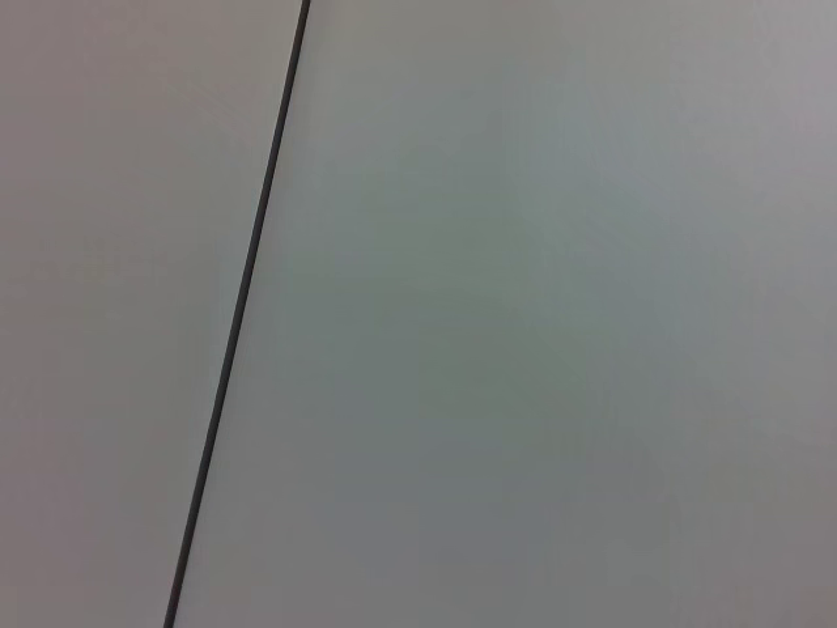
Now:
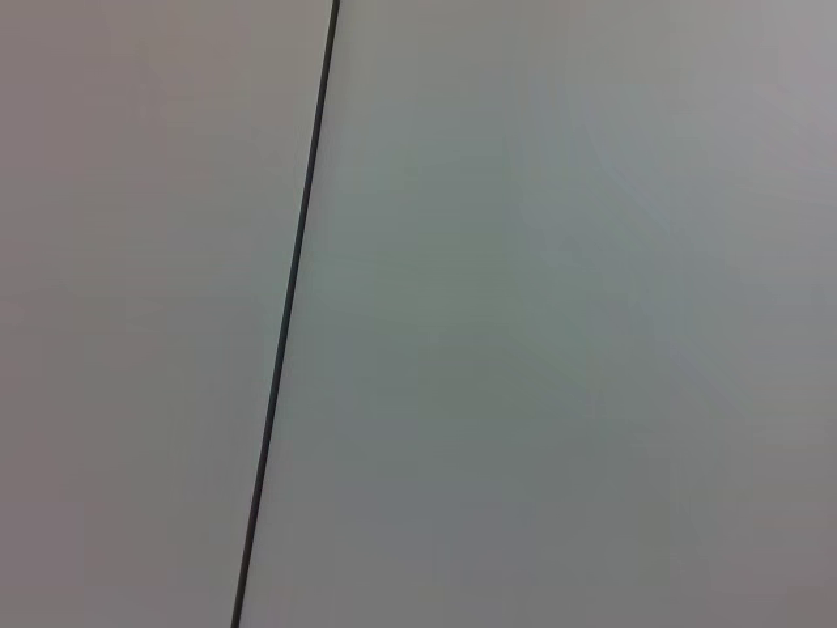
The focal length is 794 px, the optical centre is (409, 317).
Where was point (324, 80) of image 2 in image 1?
[309, 0]
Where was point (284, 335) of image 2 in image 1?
[247, 284]
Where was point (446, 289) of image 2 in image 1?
[433, 245]
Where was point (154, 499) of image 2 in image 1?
[86, 460]
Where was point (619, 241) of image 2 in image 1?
[626, 203]
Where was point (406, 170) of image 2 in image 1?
[395, 109]
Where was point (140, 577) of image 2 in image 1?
[65, 548]
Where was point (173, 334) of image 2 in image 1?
[118, 273]
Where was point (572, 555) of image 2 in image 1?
[555, 546]
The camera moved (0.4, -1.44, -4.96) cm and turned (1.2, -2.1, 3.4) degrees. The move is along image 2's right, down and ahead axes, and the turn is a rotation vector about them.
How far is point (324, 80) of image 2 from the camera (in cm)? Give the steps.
Same point in image 1: (309, 0)
Lens distortion: small
With the camera's turn undone = (309, 0) rotated by (-1.2, 2.1, -3.4) degrees = (321, 26)
Parallax in y = 26 - 80 = -54 px
Pixels from centre = 26 - 317 = -291 px
Depth = (focal length * move down - pixels from centre * move ahead) / parallax = (794 * (-1.44) - (-291) * (-4.96)) / (-54) = (-1143.36 - 1443.36) / (-54) = -2586.72 / (-54) = 47.9 cm
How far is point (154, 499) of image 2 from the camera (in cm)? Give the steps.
Same point in image 1: (86, 460)
Lens distortion: small
With the camera's turn undone = (86, 460) rotated by (-1.2, 2.1, -3.4) degrees = (128, 493)
Parallax in x = 128 - 154 = -26 px
Pixels from centre = 128 - 409 = -281 px
Depth = (focal length * move right - pixels from centre * move ahead) / parallax = (794 * 0.4 - (-281) * (-4.96)) / (-26) = (317.6 - 1393.76) / (-26) = -1076.16 / (-26) = 41.4 cm
